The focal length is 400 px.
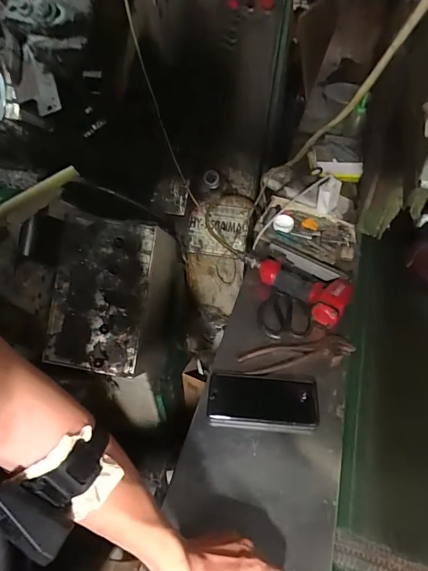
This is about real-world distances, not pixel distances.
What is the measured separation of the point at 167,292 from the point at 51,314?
0.42 m

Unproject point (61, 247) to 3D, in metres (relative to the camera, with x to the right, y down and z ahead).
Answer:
(-0.359, -0.090, 0.936)

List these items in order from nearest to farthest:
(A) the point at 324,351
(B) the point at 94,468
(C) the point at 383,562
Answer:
(B) the point at 94,468, (C) the point at 383,562, (A) the point at 324,351

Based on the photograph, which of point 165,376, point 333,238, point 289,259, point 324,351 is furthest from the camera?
point 165,376

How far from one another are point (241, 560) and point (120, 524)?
13.7 centimetres

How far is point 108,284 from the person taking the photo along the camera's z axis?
92.6 centimetres

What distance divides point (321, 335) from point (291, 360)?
8.7 cm

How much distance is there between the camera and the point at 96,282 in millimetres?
930

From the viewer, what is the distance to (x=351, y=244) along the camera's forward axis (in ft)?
2.89

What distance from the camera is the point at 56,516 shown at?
0.33 m

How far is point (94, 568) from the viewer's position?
0.65m

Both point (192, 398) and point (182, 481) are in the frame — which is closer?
point (182, 481)

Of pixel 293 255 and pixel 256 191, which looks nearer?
pixel 293 255

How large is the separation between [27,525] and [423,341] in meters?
0.67

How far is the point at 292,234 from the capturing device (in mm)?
917

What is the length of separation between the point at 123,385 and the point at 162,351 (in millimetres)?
240

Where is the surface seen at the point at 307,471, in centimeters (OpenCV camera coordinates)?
(12.7, 25.3, 54.0)

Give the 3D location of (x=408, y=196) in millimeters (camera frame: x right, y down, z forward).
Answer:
(382, -175, 778)

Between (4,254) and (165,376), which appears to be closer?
(4,254)

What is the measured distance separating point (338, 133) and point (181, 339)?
1025 mm

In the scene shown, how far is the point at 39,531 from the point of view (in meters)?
0.32

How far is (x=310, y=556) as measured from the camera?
0.47m

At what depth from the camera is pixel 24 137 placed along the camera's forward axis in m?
0.92
